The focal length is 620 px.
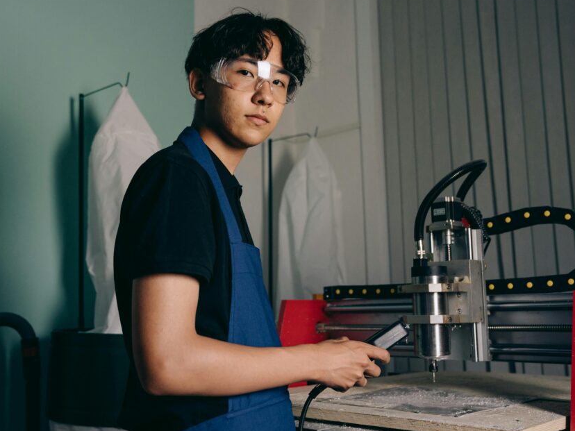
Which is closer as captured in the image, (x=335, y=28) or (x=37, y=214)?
(x=37, y=214)

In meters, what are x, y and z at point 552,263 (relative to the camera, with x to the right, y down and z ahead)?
(0.98, 0.18, 2.30)

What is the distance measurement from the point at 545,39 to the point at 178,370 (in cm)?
215

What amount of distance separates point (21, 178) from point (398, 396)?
54.7 inches

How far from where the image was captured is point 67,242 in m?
2.13

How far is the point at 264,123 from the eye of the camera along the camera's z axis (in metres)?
1.09

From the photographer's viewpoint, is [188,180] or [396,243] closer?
[188,180]

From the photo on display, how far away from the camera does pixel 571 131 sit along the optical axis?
7.54ft

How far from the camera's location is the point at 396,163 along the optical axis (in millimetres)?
2834

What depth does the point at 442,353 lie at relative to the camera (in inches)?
49.1

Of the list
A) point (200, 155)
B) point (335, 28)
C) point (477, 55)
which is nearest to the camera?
point (200, 155)

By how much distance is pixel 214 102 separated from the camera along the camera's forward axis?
1093 millimetres

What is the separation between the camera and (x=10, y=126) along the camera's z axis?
6.60 ft

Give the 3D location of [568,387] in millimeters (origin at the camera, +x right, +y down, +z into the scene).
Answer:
(674, 414, 1503)

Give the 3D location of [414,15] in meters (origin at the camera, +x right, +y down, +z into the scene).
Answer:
(0.58, -0.91, 2.82)

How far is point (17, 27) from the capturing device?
2.07m

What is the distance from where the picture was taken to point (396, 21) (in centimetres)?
289

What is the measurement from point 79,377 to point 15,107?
36.7 inches

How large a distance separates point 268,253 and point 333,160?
0.55 m

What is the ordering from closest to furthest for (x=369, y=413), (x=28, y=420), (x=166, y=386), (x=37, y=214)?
(x=166, y=386), (x=369, y=413), (x=28, y=420), (x=37, y=214)

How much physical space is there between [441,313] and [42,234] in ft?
4.58

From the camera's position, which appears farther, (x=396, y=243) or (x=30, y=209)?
(x=396, y=243)

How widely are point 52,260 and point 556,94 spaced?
1926 mm
